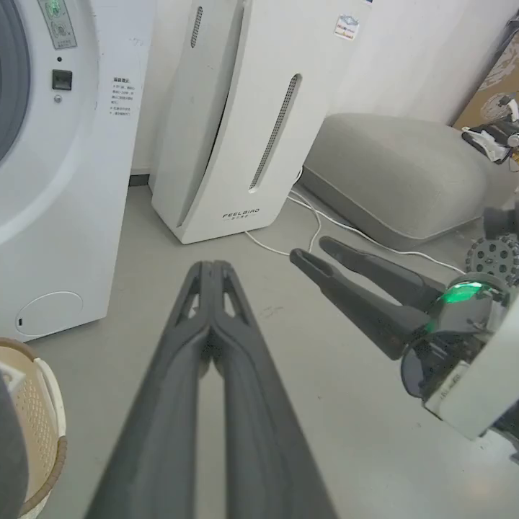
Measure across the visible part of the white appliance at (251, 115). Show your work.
Real span: about 39.8 cm
Endpoints: (170, 94), (316, 132)
Span in pixels = sqrt((316 - 170)^2 + (132 - 94)^2) = 151 px
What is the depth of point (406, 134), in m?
1.280
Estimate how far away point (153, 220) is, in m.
1.065
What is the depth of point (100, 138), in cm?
45.5
